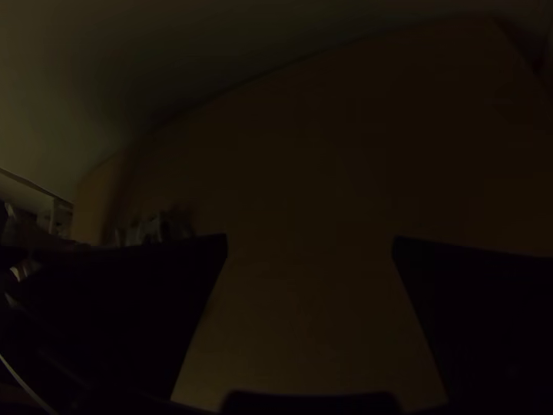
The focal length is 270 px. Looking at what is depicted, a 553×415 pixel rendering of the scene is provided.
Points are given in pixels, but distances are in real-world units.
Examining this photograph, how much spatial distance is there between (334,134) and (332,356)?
0.891 ft

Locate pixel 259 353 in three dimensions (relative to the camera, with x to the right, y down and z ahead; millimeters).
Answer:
(-27, 187, 302)

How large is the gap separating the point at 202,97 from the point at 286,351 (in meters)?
0.470

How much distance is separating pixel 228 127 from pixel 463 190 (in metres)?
0.357

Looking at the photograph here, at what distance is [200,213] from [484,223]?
15.07 inches

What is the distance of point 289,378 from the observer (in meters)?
0.276

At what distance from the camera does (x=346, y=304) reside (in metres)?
0.269

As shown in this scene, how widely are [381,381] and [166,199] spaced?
43.2 cm

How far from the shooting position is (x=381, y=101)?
0.993 ft

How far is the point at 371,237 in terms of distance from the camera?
0.274 m

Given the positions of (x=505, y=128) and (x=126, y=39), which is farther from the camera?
(x=126, y=39)

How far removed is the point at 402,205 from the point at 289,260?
146mm

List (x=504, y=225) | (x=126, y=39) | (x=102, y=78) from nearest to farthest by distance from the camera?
(x=504, y=225) → (x=126, y=39) → (x=102, y=78)

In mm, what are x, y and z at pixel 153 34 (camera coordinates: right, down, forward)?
(-217, -273, 334)

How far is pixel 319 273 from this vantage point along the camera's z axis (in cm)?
29.2

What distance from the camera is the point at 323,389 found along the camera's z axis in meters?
0.254

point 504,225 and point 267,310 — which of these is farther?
point 267,310

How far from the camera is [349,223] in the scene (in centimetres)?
28.9

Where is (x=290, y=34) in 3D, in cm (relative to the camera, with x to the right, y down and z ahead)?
(1.6, -27.7, 36.0)

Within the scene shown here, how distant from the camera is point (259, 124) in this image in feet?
1.267

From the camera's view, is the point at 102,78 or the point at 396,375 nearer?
the point at 396,375

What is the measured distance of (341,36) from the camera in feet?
1.181

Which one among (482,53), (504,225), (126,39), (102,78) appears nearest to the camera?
(504,225)
